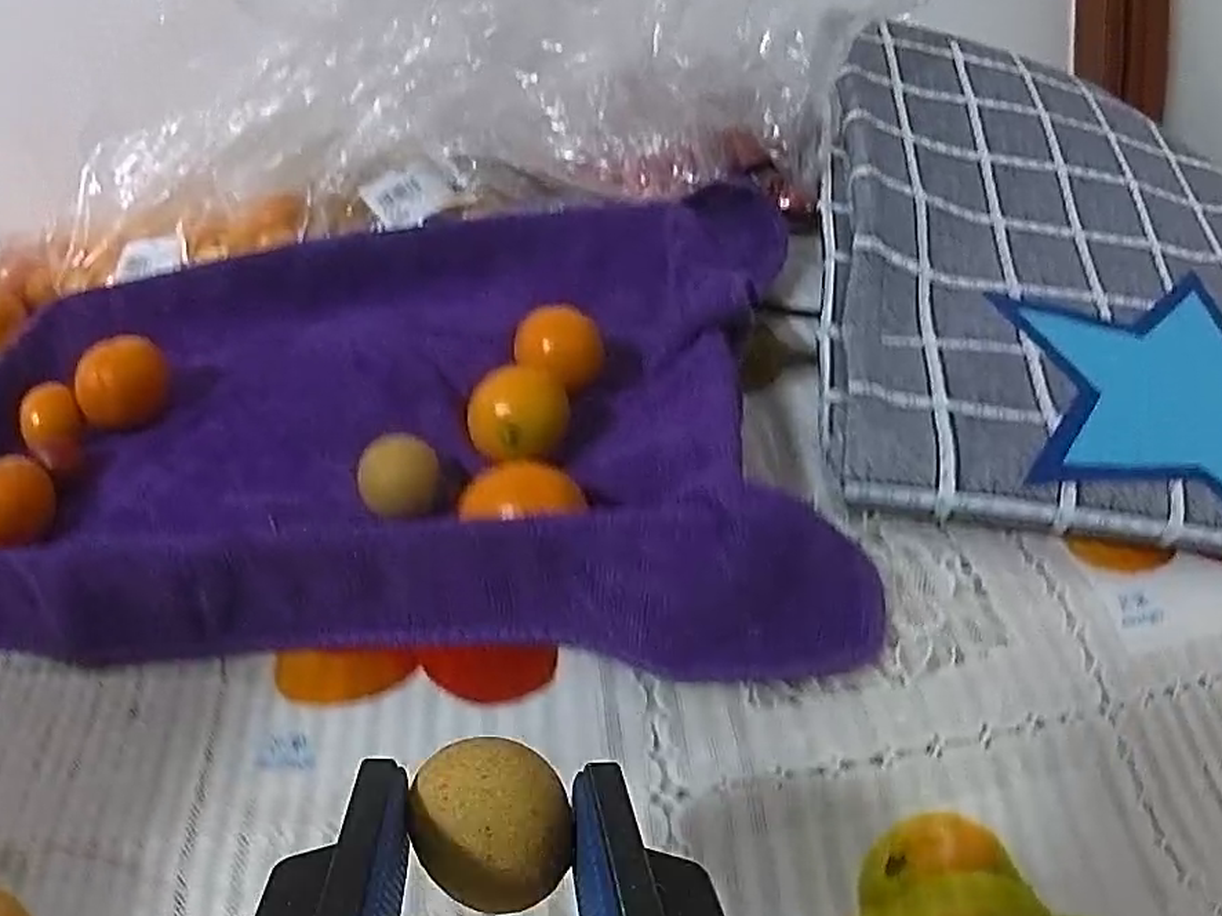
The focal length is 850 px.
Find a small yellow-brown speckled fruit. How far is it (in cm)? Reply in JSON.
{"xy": [491, 817], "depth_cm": 11.1}
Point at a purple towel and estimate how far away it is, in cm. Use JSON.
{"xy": [262, 425], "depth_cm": 32.9}
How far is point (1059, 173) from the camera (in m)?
0.296
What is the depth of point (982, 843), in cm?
16.6
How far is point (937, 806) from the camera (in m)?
0.176
